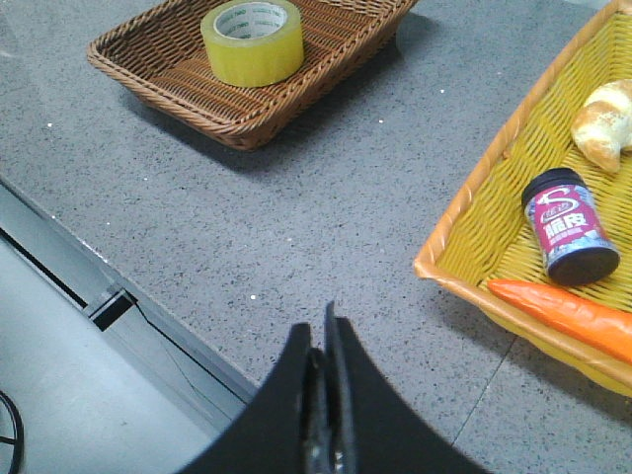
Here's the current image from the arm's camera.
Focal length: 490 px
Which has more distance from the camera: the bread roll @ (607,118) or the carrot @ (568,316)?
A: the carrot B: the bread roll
B
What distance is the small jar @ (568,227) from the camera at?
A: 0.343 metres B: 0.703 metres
A
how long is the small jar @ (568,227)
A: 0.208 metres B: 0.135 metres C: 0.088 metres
C
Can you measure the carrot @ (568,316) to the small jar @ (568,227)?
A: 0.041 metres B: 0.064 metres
B
